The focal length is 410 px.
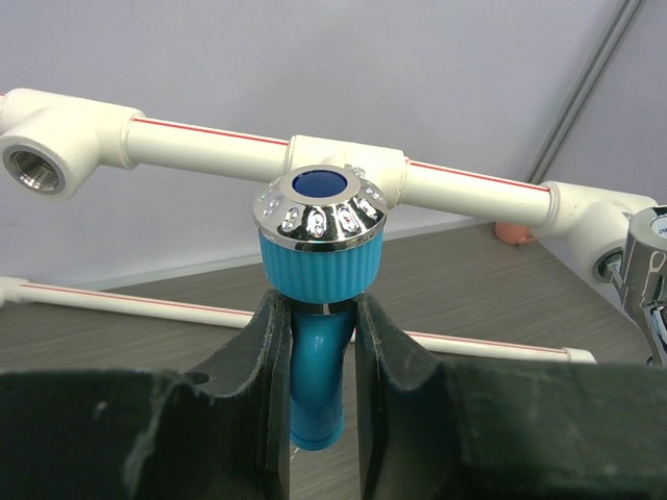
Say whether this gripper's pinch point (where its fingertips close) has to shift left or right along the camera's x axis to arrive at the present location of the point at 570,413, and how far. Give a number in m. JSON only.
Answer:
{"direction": "right", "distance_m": 0.022}

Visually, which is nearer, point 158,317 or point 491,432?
point 491,432

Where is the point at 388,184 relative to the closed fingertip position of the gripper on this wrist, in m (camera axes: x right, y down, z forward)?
(0.032, -0.054, 0.069)

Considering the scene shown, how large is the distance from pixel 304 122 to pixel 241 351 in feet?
1.891

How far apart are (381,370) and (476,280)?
2.454 ft

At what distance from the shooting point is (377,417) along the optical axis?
0.252 feet

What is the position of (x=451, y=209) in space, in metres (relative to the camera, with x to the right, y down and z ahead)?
(0.068, -0.024, 0.236)

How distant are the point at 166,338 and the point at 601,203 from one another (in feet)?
1.771

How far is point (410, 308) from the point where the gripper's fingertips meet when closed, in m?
0.566

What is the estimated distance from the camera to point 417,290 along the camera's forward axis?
73.1cm

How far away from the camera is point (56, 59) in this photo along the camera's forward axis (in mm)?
445

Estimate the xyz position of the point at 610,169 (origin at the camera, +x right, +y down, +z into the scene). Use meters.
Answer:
(0.548, -0.165, 0.805)

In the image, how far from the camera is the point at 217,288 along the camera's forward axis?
663mm

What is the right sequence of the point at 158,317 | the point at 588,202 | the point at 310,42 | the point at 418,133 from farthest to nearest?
the point at 418,133, the point at 158,317, the point at 310,42, the point at 588,202

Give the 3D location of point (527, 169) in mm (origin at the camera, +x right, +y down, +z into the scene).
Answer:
(443, -190, 933)

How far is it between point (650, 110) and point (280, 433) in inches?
35.57

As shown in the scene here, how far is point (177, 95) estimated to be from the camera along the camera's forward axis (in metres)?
0.522

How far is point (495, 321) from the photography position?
2.305 feet

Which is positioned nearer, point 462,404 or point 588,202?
point 462,404

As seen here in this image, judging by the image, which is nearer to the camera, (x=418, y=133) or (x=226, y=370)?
(x=226, y=370)

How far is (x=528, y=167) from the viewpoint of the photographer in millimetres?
930

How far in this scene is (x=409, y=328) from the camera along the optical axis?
25.93 inches

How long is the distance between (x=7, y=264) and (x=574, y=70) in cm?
102.4

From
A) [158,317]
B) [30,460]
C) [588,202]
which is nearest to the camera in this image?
[30,460]

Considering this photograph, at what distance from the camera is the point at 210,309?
595 millimetres

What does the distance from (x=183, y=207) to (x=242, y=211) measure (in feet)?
0.308

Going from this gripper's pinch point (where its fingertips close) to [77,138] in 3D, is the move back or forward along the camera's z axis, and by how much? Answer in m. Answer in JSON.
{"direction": "forward", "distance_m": 0.054}
